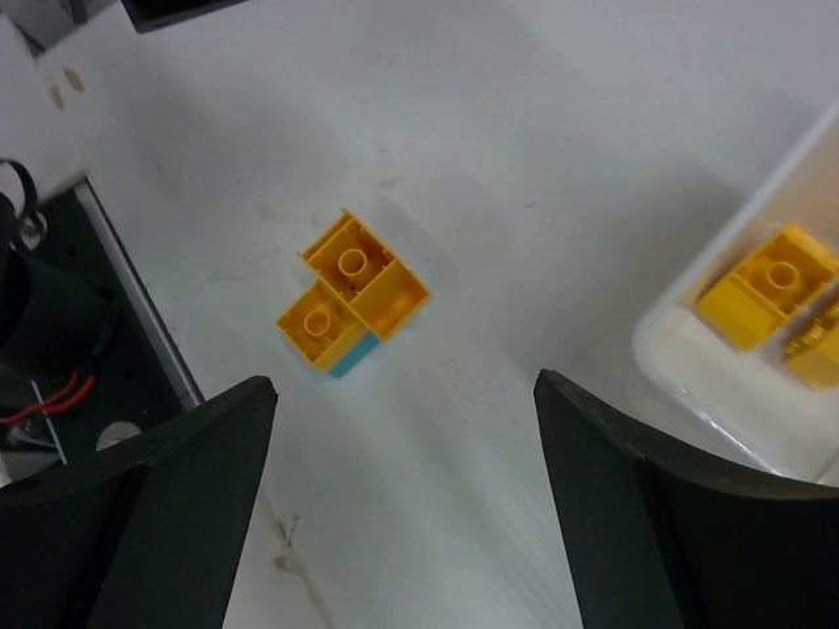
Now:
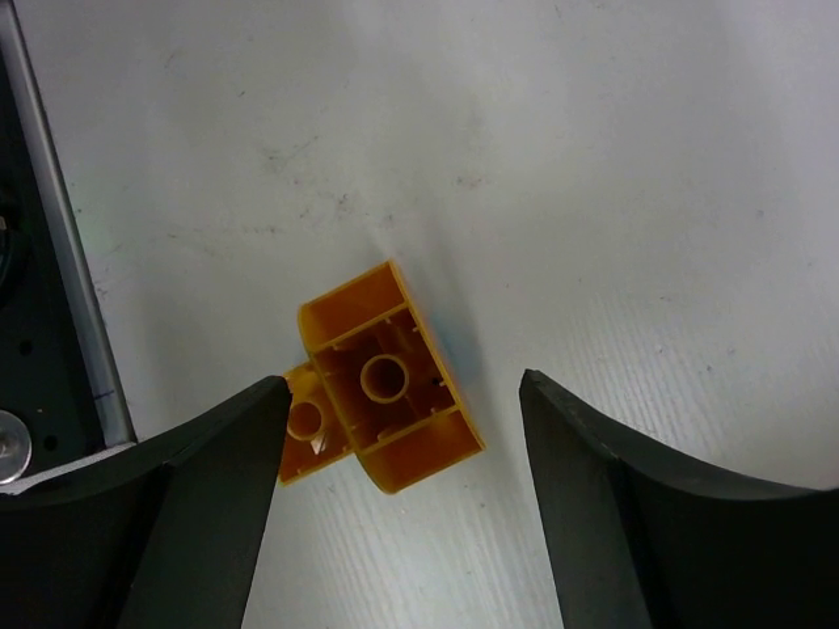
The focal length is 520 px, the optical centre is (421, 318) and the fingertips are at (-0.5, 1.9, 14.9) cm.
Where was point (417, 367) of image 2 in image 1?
[368, 248]
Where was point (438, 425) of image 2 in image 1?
[389, 270]
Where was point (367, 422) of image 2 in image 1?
[350, 290]
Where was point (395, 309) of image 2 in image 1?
[347, 223]
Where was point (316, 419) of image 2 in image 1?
[324, 318]
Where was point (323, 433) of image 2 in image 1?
[329, 323]
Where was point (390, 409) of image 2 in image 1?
[360, 277]
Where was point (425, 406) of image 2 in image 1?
[378, 267]
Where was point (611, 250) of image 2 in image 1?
[484, 190]
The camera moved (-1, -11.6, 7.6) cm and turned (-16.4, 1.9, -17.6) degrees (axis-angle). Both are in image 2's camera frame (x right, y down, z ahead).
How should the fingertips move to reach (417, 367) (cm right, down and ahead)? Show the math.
In image 1: (368, 248)
Lens distortion: small
Without the rotation = (368, 248) rotated by (16.4, -1.9, 17.6) degrees = (395, 70)
Shift in y = 70 - 367 = -297 px
Pixels from centre = 70 - 318 = -248 px
Depth = (focal length · move down - pixels from centre · move ahead) / shift = (520 · (-11.6) - (-248) · 7.6) / (-297) = (-6032 - (-1884.8)) / (-297) = -4147.2 / (-297) = 14.0 cm
Right of the camera = (x - centre x) · depth / focal length = (417 - 421) · 14.0 / 520 = -0.1 cm
Down from the camera = (y - centre y) · depth / focal length = (367 - 318) · 14.0 / 520 = 1.3 cm
Offset = (right, down, depth) - fingertips = (-0.1, 1.3, 14.0) - (-0.5, 1.9, 14.9) = (0.4, -0.6, -0.9) cm
Between the fingers? maybe
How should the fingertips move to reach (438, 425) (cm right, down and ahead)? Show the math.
In image 1: (389, 270)
Lens distortion: small
Without the rotation = (389, 270) rotated by (16.4, -1.9, 17.6) degrees = (410, 102)
Shift in y = 102 - 425 = -323 px
Pixels from centre = 102 - 318 = -216 px
Depth = (focal length · move down - pixels from centre · move ahead) / shift = (520 · (-11.6) - (-216) · 7.6) / (-323) = (-6032 - (-1641.6)) / (-323) = -4390.4 / (-323) = 13.6 cm
Right of the camera = (x - centre x) · depth / focal length = (438 - 421) · 13.6 / 520 = 0.4 cm
Down from the camera = (y - centre y) · depth / focal length = (425 - 318) · 13.6 / 520 = 2.8 cm
Offset = (right, down, depth) - fingertips = (0.4, 2.8, 13.6) - (-0.5, 1.9, 14.9) = (0.9, 0.9, -1.3) cm
Between the fingers? yes
